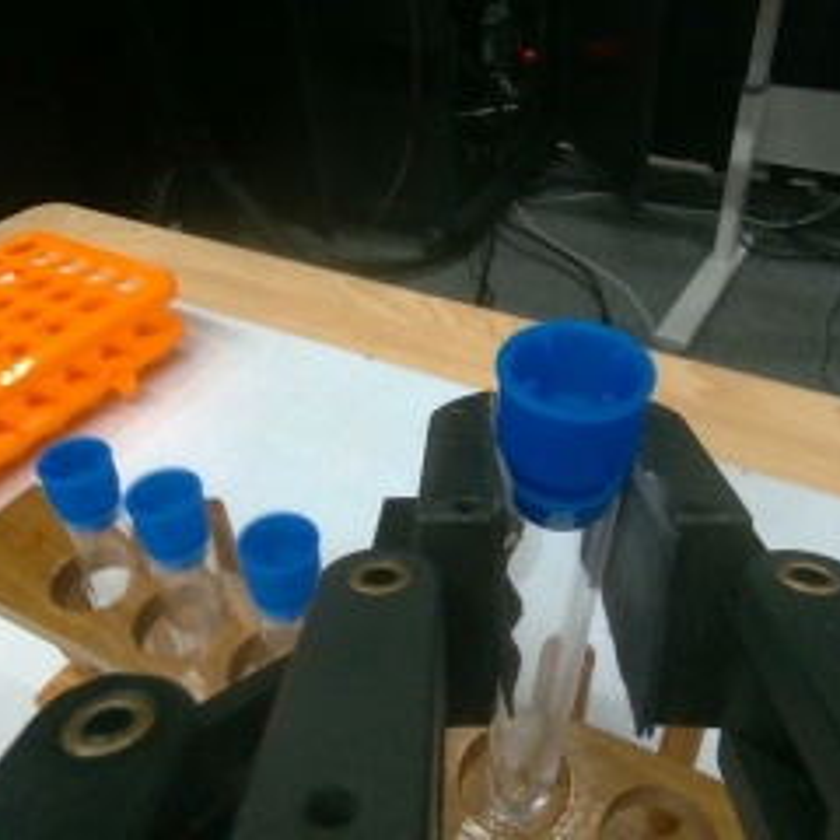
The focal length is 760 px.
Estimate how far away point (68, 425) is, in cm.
37.5
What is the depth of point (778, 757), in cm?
7.0
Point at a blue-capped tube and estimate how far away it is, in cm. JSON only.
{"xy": [575, 372], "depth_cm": 7.0}
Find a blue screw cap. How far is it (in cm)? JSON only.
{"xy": [75, 463], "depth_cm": 17.3}
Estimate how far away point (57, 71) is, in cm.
133.1
